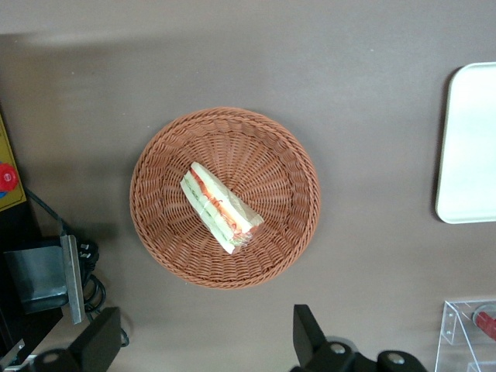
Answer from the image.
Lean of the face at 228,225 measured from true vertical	48 deg
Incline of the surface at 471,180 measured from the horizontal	1 deg
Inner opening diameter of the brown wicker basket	27.3 centimeters
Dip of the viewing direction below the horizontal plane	76 deg
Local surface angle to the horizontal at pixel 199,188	50 deg
